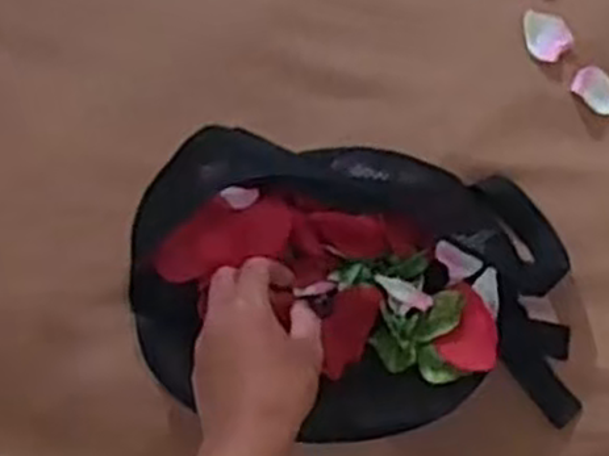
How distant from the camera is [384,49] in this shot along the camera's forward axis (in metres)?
0.746

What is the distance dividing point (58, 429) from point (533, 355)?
392 mm

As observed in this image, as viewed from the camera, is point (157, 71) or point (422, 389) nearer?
point (422, 389)

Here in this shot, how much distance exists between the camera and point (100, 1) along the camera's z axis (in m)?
0.733

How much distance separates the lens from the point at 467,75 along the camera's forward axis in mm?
731

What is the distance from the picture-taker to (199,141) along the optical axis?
710 mm

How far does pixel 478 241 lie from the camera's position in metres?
0.671

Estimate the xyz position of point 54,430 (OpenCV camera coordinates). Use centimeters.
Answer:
(-20.8, 16.9, 81.3)

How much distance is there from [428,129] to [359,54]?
0.078m

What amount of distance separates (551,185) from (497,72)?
0.091 m

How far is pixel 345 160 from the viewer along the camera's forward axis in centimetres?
68.9

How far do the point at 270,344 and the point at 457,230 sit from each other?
6.77 inches

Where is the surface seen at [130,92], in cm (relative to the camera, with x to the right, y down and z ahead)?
(-12.6, -9.7, 72.8)

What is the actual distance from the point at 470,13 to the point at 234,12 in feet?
0.574

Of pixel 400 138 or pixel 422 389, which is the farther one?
pixel 400 138

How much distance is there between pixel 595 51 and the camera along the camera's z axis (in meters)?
0.728

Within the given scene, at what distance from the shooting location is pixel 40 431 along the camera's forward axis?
81.4 centimetres

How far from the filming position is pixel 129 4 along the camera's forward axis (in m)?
0.739

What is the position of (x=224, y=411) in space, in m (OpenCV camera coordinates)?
(-0.047, 0.107, 0.568)

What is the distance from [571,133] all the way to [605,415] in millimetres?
205
